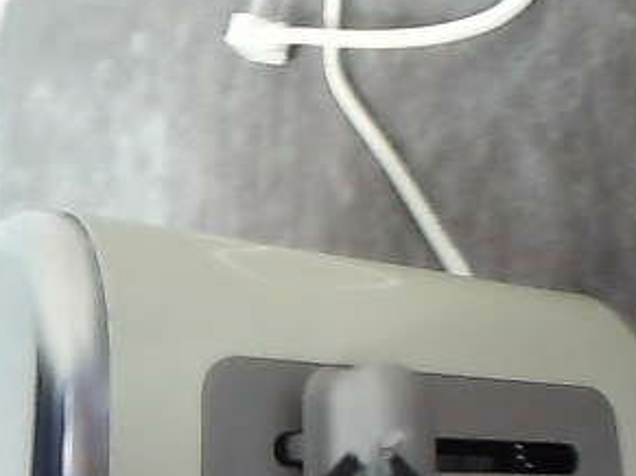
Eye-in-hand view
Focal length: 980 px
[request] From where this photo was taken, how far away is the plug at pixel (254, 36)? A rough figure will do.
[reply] Close to 501mm.
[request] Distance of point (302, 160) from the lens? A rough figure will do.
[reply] It's 489mm away.
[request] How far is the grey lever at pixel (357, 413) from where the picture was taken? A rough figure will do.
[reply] The camera is 172mm from the grey lever at pixel (357, 413).
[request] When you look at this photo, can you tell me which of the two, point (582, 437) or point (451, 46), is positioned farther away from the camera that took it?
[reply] Point (451, 46) is the farther one.
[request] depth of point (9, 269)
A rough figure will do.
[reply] Point (9, 269) sits about 205mm away.
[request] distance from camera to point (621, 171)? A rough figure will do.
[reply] The depth is 306mm.
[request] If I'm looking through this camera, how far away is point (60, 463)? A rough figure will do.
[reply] I'd estimate 173mm.
